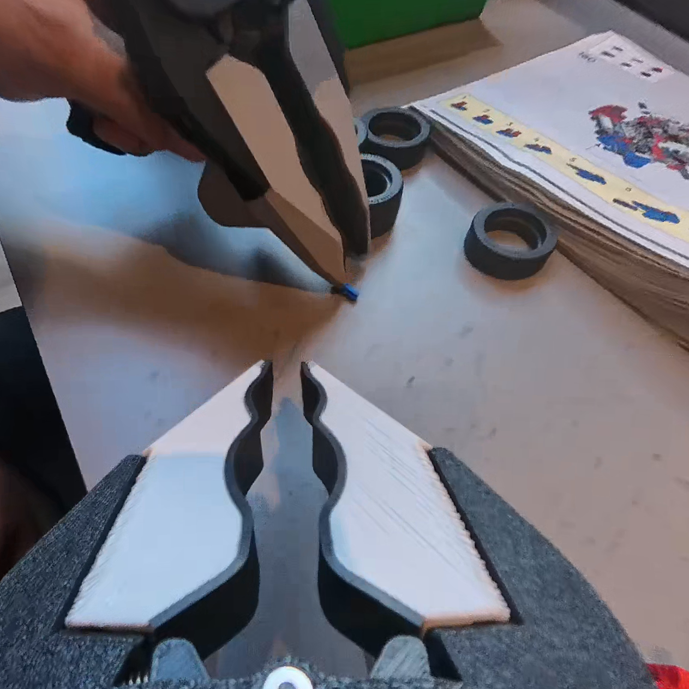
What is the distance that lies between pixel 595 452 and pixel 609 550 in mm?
40

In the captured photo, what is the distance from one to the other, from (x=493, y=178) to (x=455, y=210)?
0.085ft

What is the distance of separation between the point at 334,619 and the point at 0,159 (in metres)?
0.334

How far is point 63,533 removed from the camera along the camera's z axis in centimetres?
6.6

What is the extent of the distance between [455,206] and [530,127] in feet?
0.232

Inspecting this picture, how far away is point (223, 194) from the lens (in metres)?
0.203

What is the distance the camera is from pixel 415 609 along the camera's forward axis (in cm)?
6.1

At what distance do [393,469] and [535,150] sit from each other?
0.250 metres

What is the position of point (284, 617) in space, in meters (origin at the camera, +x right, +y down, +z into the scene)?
(-0.021, 0.097, 0.140)

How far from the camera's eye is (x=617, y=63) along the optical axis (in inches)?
14.55

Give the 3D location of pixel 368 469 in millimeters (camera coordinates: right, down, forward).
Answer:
(4, 27, 90)

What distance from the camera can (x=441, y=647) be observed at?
5.7cm

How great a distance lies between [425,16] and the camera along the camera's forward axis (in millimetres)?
384

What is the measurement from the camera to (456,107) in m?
0.312

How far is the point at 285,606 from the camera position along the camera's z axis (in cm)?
14.2

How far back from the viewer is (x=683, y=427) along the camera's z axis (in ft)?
0.666

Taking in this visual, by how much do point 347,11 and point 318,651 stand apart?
1.286 feet

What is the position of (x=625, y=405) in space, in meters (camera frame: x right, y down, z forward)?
(0.121, 0.030, 0.207)
